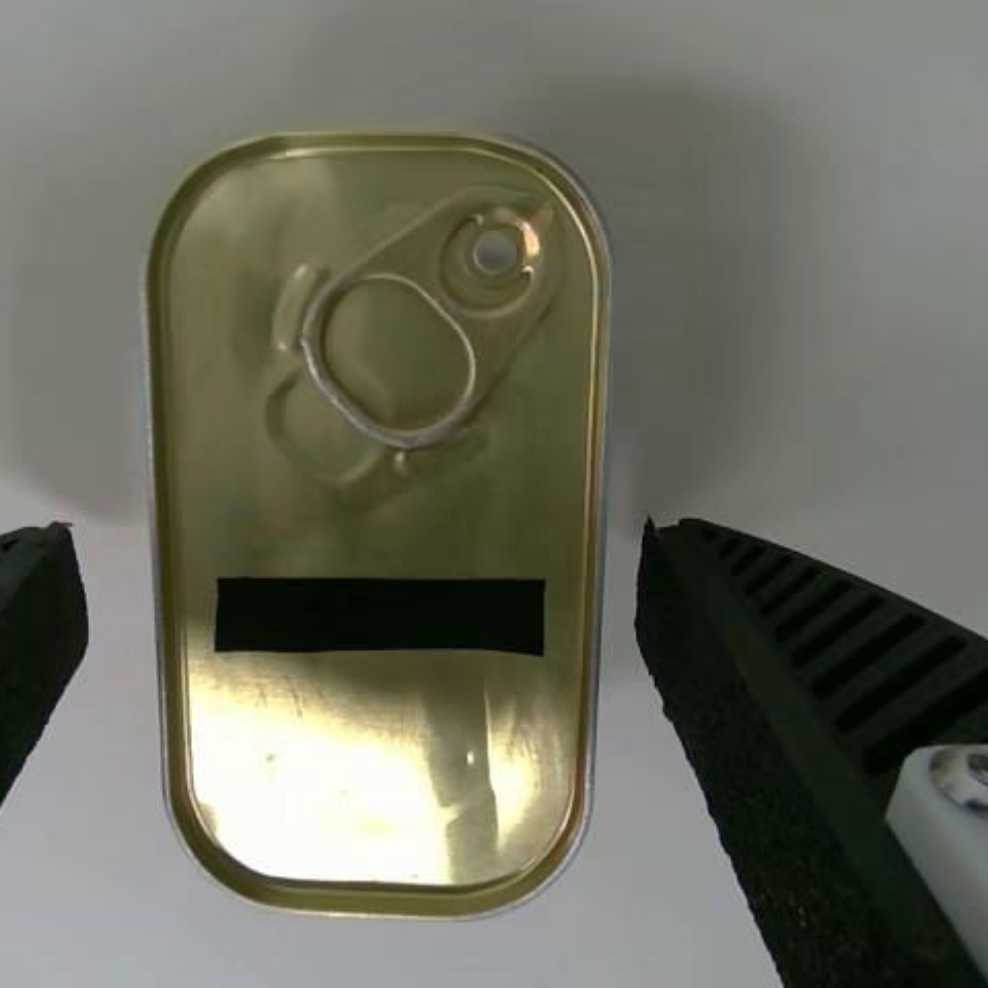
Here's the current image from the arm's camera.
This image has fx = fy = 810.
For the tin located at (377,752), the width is 0.06 metres.
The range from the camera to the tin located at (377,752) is 0.11 metres.
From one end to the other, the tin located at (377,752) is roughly 0.11 metres.
